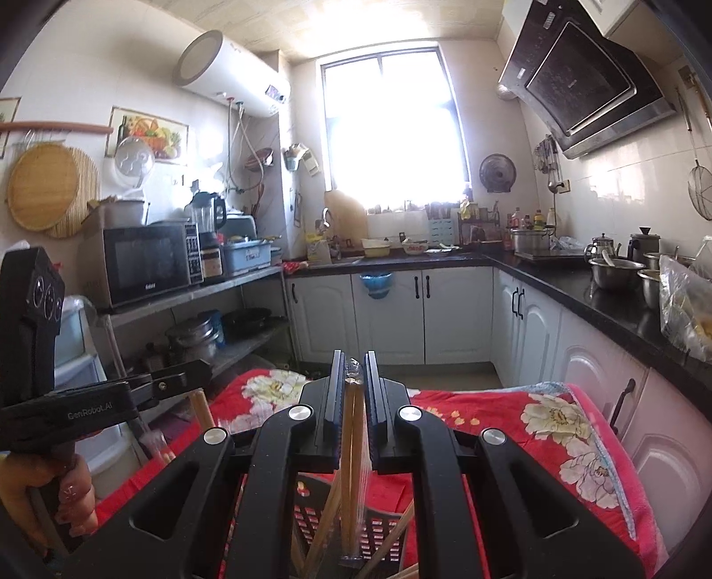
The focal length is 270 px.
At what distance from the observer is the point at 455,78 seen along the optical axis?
1.631m

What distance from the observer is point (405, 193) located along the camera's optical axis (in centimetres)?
200.3

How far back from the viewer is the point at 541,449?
28.8 cm

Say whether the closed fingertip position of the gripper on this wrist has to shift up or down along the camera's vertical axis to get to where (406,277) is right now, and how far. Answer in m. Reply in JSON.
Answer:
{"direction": "up", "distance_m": 0.122}

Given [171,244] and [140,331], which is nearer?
[171,244]

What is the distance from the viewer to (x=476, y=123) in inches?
65.81

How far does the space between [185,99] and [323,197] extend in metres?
1.328

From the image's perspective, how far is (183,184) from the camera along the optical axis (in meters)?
1.272

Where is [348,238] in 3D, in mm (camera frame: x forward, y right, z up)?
(2073, -42, 411)

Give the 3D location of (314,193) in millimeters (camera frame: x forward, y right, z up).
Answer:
(2100, -322, 805)

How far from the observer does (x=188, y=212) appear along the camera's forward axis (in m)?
1.137

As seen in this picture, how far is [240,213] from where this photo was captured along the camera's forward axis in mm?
1555

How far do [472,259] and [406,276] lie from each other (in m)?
0.387

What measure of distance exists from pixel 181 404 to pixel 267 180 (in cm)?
160.7

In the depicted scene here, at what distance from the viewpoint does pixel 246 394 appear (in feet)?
1.761

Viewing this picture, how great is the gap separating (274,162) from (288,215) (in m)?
0.427

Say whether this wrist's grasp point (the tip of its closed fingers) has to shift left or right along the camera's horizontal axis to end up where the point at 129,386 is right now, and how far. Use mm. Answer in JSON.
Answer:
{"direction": "left", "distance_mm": 122}

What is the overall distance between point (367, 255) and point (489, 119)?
1.483 meters

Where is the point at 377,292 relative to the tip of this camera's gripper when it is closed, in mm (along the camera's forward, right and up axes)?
(1370, 128, 35)

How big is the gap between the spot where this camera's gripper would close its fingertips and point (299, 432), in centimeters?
6.0

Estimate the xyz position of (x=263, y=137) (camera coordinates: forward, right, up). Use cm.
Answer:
(177.8, -69.9, 118.9)

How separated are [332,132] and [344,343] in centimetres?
174.1

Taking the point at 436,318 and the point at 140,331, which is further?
the point at 436,318

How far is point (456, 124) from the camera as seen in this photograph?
5.866 feet

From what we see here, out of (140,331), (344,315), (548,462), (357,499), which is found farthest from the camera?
(344,315)

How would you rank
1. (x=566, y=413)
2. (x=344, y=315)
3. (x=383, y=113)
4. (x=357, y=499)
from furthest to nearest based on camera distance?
(x=383, y=113), (x=344, y=315), (x=566, y=413), (x=357, y=499)

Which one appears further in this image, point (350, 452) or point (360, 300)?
point (360, 300)
